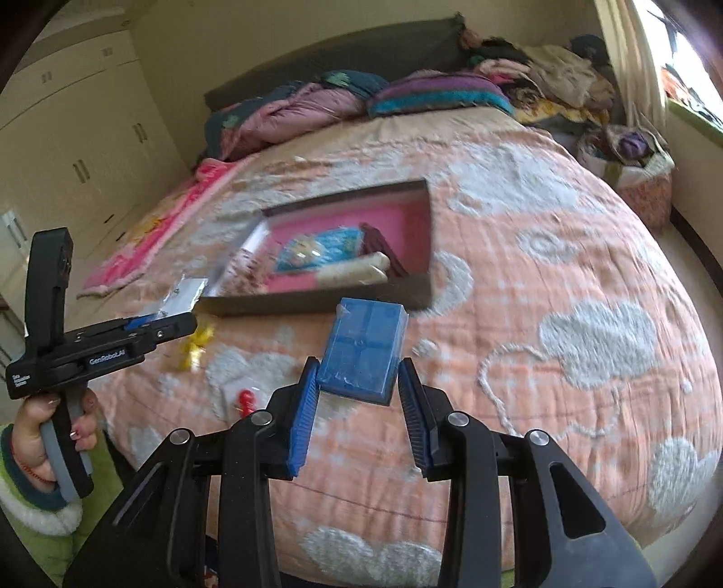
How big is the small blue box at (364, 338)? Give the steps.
Physical size ≈ 4.2 cm
Edges: (351, 397), (373, 301)
Size in the image = √((373 − 351)² + (397 − 301)²) = 98 px
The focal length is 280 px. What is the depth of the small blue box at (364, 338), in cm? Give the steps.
Depth = focal length × physical size / size in the image = 280 × 4.2 / 98 = 12.0 cm
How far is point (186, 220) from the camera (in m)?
0.763
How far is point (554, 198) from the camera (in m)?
0.331
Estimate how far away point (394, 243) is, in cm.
34.4
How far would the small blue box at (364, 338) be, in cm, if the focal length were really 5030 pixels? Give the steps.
Depth = focal length × physical size / size in the image = 5030 × 4.2 / 98 = 215.6 cm
